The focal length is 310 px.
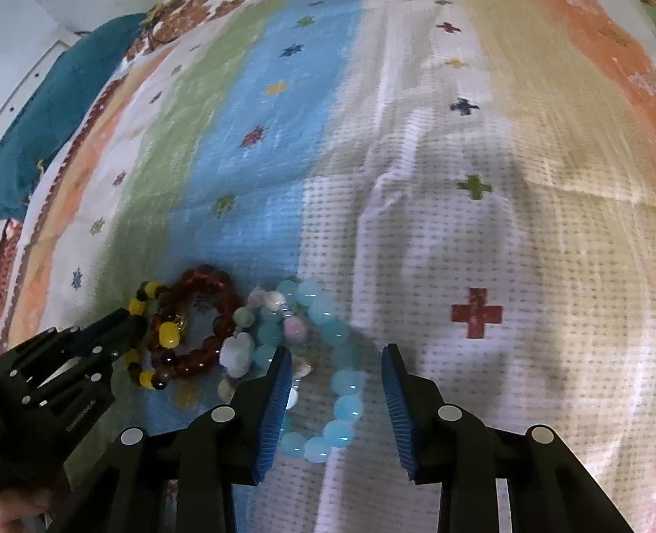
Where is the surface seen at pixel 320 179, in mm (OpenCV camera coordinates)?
(-4, -46, 160)

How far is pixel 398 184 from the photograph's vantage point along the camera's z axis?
0.465 ft

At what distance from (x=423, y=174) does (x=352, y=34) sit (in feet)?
0.591

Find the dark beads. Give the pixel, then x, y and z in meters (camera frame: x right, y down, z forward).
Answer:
(165,335), at (-0.087, 0.035, 0.148)

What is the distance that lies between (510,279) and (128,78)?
0.703 metres

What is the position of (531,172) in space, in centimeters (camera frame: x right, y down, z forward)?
(9.5, -4.6, 12.0)

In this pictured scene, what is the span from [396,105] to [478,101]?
48 mm

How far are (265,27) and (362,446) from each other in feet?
1.330

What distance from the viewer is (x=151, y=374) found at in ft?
0.499

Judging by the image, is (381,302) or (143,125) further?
(143,125)

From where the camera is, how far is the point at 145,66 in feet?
1.403

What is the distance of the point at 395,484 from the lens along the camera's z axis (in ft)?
0.316

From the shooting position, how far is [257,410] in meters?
0.080

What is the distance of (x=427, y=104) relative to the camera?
0.515 feet

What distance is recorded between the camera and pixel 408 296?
122mm

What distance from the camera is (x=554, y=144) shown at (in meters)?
0.121

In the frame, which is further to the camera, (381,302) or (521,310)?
(381,302)
